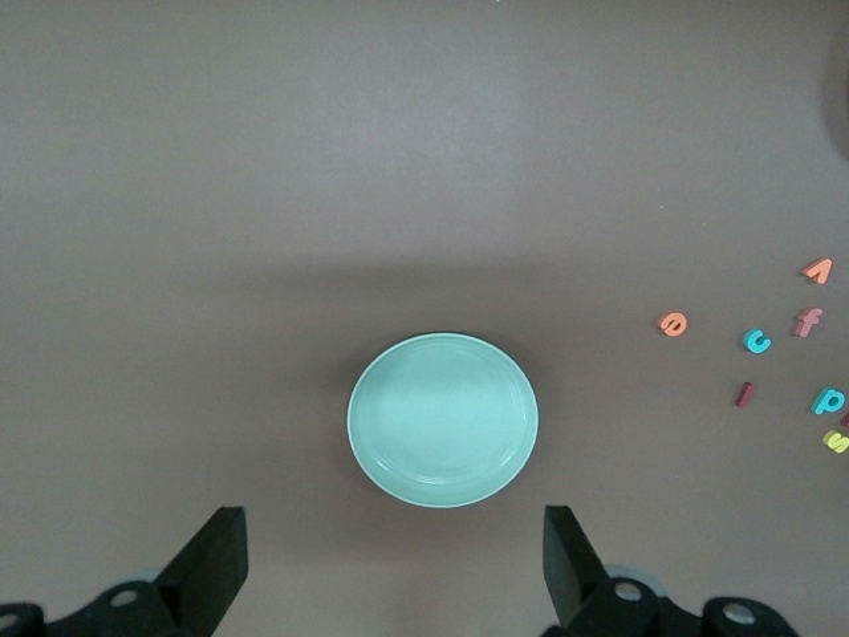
<question>Does the green plate fit in 3 in of space side to side?</question>
<answer>No.</answer>
<question>What's the distance to the green plate from the camera position? Give it in inches. Reply in plain English.</question>
<answer>21.7 in or so.</answer>
